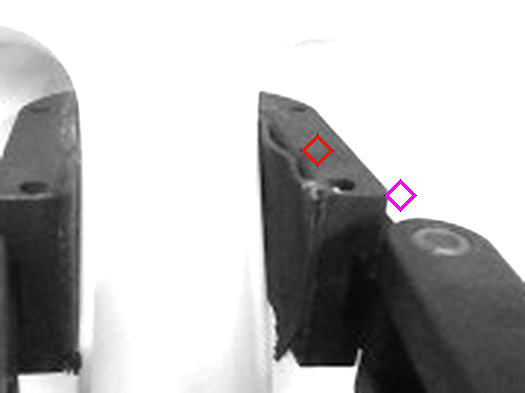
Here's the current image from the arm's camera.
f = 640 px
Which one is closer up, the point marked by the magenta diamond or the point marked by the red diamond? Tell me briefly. The point marked by the red diamond.
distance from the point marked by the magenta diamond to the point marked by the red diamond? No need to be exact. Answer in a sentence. They're about 4 centimeters apart.
